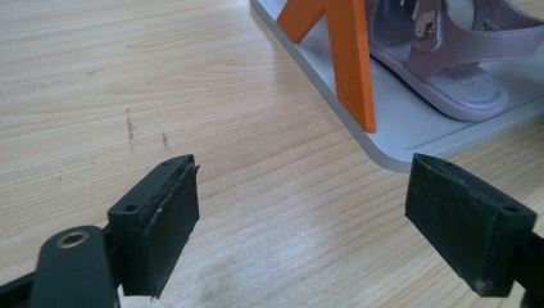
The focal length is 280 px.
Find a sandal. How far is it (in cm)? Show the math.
Location: (435, 57)
Opposite edges: (454, 22), (454, 117)
Size in pixels = 117 - 22 = 95 px
Physical size ≈ 6.1 cm
Distance = focal length * physical size / size in pixels = 280 * 6.1 / 95 = 18.0 cm
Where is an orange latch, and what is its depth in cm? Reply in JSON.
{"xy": [303, 12], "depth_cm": 20.6}
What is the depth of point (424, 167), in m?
0.09
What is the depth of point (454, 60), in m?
0.17
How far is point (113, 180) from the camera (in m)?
0.17
